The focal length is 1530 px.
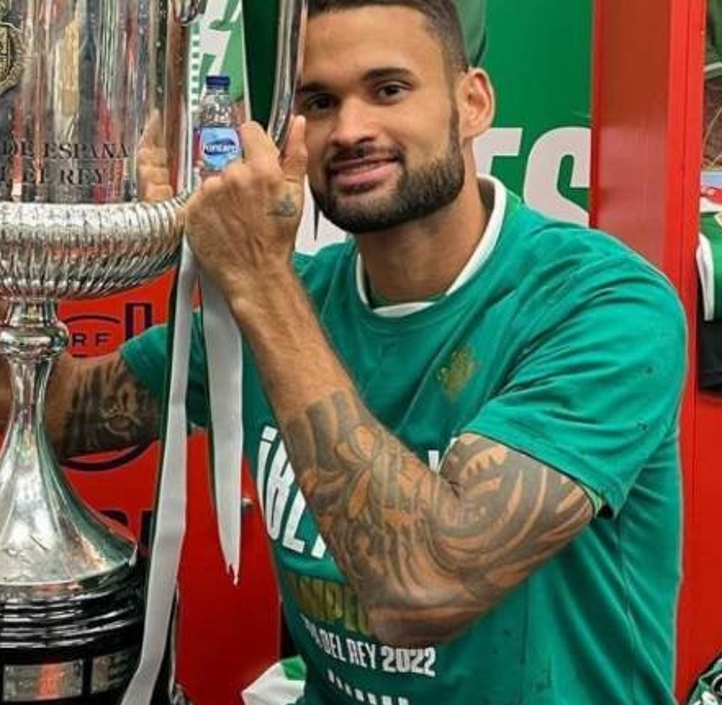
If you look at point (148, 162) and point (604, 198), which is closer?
point (148, 162)

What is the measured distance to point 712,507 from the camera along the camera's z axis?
2.17 metres

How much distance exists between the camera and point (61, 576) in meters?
1.32

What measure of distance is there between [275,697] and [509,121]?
0.97 m

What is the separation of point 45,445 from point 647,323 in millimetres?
559

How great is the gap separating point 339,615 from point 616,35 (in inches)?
46.7

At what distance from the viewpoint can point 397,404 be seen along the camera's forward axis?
148 centimetres

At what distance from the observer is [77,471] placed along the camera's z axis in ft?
7.71

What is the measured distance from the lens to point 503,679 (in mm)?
1407

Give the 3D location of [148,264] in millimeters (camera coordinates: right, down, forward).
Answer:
(-181, -75, 1293)

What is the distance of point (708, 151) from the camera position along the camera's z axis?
240 centimetres

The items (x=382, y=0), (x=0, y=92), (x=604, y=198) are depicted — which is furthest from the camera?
(x=604, y=198)

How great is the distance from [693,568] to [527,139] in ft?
2.36

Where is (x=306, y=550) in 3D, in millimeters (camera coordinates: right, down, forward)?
(-53, 192, 1493)

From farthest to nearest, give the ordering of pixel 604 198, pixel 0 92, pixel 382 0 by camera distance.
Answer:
1. pixel 604 198
2. pixel 382 0
3. pixel 0 92

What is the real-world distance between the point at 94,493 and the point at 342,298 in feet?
3.04

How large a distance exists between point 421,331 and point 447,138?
19 cm

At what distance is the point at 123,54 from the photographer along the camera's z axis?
1242 millimetres

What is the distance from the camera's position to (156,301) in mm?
2355

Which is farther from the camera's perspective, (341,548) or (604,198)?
(604,198)

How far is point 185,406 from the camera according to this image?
138cm

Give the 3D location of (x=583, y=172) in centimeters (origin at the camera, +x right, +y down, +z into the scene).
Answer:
(35, -29, 245)

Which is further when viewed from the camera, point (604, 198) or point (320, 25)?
point (604, 198)
